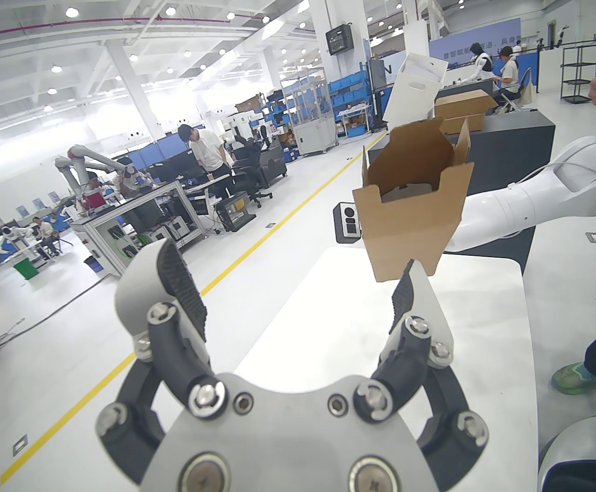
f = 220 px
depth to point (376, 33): 7.24 m
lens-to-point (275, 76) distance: 7.60 m
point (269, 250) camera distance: 2.41 m
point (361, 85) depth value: 6.28 m
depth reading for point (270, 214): 3.34 m
